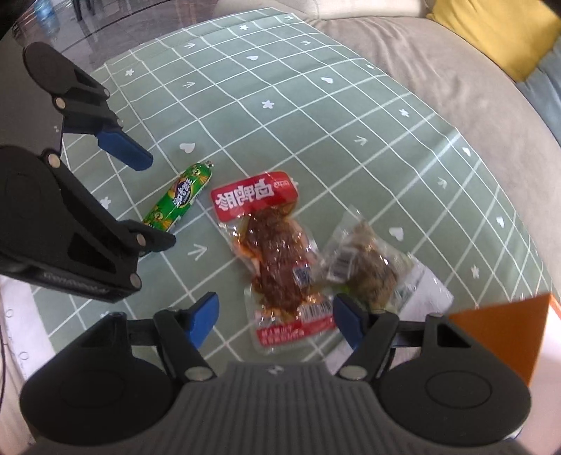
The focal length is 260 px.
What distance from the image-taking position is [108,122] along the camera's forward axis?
0.128 m

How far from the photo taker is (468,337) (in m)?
0.063

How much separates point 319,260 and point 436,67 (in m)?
0.435

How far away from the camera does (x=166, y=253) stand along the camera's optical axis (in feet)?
0.645

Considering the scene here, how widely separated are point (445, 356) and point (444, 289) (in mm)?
174

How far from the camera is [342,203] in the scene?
22.6 centimetres

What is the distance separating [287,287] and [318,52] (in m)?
0.335

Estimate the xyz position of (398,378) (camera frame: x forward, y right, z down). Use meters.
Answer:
(0.051, 0.029, 0.034)

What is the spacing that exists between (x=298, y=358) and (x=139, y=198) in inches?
7.40

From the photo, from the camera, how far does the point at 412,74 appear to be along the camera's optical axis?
1.080 feet

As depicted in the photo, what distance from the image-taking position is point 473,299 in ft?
0.668

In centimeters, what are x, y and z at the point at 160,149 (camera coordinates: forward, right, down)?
(23.1, -11.5, -8.5)

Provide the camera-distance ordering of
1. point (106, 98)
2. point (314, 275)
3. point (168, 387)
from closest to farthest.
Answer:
point (168, 387) < point (106, 98) < point (314, 275)

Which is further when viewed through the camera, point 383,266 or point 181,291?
point 181,291

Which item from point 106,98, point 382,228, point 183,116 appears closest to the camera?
point 106,98

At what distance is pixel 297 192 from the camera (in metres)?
0.225

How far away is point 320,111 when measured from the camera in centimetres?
26.5

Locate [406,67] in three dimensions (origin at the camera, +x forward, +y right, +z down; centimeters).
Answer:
(33.3, 21.5, -28.2)

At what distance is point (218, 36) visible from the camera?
1.025ft

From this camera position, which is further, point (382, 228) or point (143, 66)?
point (143, 66)

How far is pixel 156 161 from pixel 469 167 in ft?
1.197

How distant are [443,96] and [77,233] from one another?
1.561 ft

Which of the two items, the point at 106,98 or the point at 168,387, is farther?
the point at 106,98
